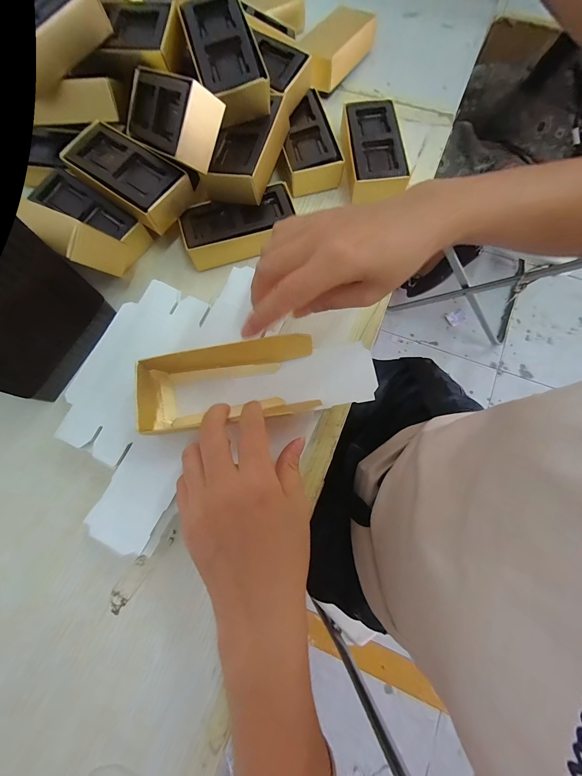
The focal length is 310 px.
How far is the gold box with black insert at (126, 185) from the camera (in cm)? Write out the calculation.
Endpoints: (78, 134), (184, 212)
Real size ≈ 12.9 cm
Size in pixels = √((184 − 78)² + (212 − 134)²) = 132 px
Distance = focal length × real size / size in pixels = 310 × 12.9 / 132 = 30.3 cm
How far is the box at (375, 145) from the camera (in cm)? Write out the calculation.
Endpoints: (366, 100), (381, 200)
Real size ≈ 11.2 cm
Size in pixels = √((381 − 366)² + (200 − 100)²) = 101 px
Distance = focal length × real size / size in pixels = 310 × 11.2 / 101 = 34.4 cm
